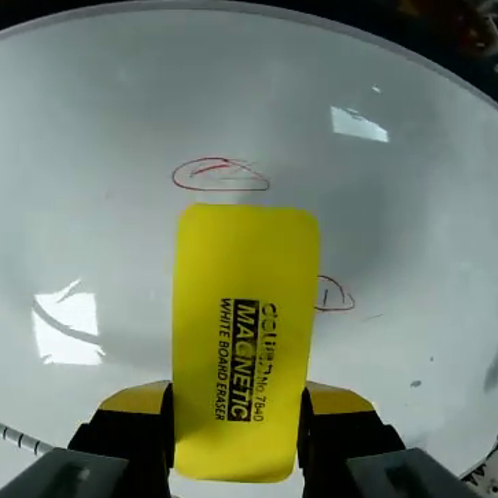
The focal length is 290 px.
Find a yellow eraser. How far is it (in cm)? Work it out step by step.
Position in the image: (246, 266)
Edges: (173, 339), (310, 348)
Apparent size = √((310 - 173)² + (348 - 339)²) = 137 px
Actual size ≈ 4.4 cm
Distance from the camera = focal length · actual size / apparent size = 290 · 4.4 / 137 = 9.3 cm
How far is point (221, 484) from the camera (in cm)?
19.4
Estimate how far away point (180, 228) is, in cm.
9.1
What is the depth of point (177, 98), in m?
0.17
